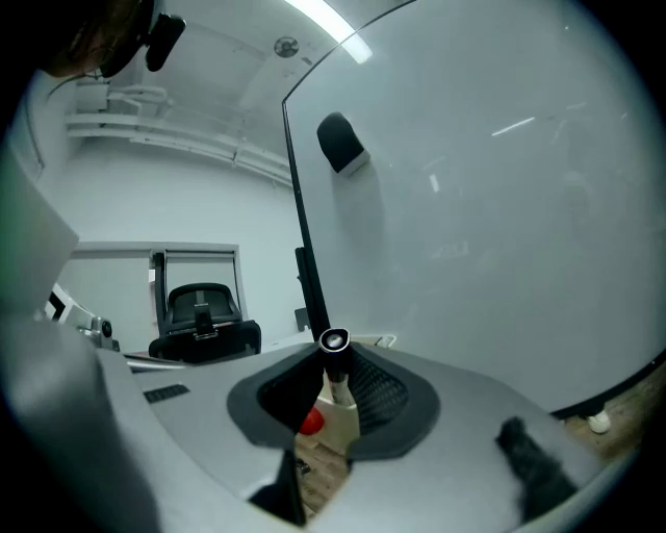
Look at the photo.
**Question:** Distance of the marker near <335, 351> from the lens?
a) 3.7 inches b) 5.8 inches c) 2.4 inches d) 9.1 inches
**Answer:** a

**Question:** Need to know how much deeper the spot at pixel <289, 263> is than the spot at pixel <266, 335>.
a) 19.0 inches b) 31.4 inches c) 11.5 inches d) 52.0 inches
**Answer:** a

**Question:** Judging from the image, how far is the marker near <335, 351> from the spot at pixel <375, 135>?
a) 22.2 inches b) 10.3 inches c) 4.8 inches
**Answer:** b

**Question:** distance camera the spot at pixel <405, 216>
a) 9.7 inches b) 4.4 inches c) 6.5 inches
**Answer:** c

